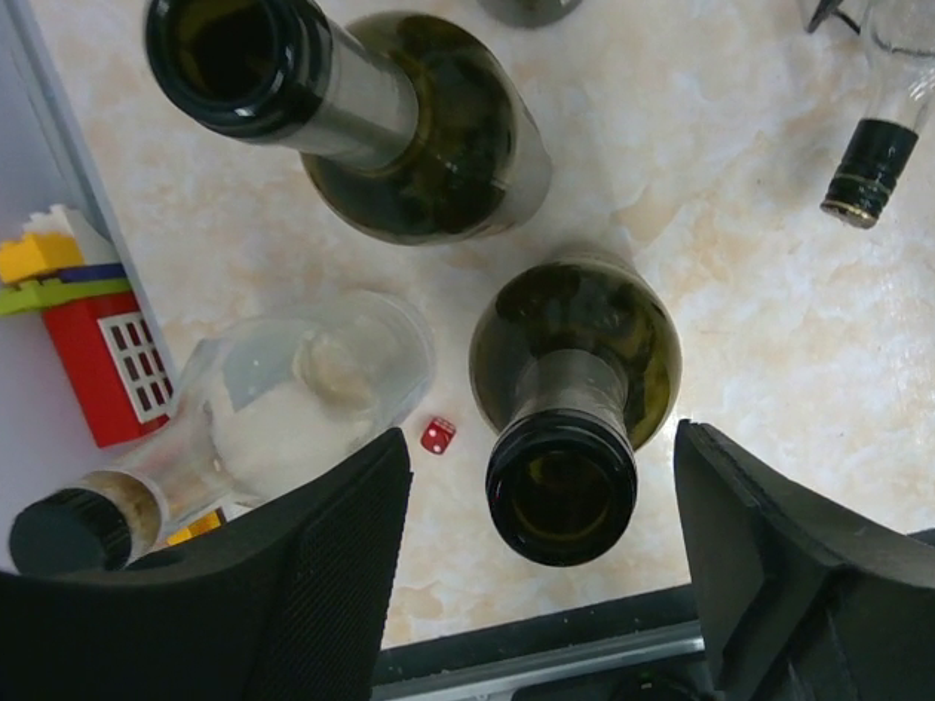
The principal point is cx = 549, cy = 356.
Work out the vector from the gripper's fingertips to the wine bottle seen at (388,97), giving x, y, z in inches along the camera axes x right, y down, z forward.
Answer: [-1.5, -3.1, -0.1]
